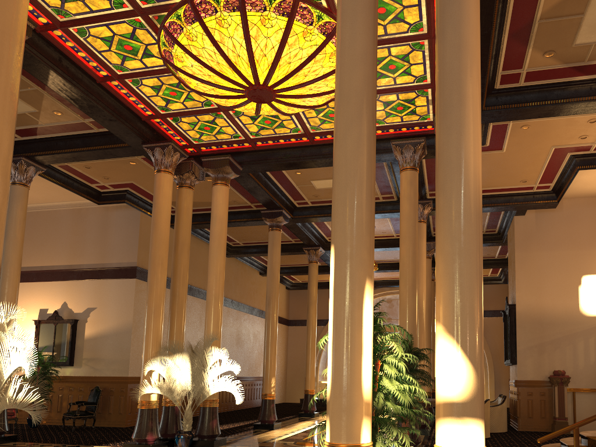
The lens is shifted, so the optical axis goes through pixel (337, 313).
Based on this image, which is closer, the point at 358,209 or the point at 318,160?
the point at 358,209

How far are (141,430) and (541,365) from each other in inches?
395

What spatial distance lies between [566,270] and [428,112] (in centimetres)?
691

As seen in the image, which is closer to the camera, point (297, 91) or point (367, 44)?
point (367, 44)

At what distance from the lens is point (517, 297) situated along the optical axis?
45.6 ft

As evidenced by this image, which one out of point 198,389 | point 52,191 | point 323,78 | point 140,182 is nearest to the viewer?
point 323,78

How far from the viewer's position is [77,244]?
1442 centimetres

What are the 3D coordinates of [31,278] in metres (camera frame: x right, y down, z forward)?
(-8.86, -1.01, 14.59)

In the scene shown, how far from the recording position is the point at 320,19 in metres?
6.61

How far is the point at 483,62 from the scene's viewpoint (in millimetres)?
7260

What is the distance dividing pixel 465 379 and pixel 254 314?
1918 cm

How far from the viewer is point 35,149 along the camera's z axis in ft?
34.6

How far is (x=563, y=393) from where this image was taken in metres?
13.0

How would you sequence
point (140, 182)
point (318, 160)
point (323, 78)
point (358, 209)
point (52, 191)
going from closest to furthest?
point (358, 209) → point (323, 78) → point (318, 160) → point (140, 182) → point (52, 191)

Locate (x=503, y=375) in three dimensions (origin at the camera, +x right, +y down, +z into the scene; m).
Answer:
(8.03, 2.99, 24.35)

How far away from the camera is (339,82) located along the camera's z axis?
13.5 ft

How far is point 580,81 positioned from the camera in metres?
8.17

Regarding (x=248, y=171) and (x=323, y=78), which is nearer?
(x=323, y=78)

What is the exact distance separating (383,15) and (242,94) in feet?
7.64

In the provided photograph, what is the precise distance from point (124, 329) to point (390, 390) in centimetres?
1112

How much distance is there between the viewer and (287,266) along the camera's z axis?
73.4 ft

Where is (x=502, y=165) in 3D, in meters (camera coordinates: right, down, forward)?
(3.71, -3.38, 11.54)

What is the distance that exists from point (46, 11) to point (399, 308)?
22.9ft
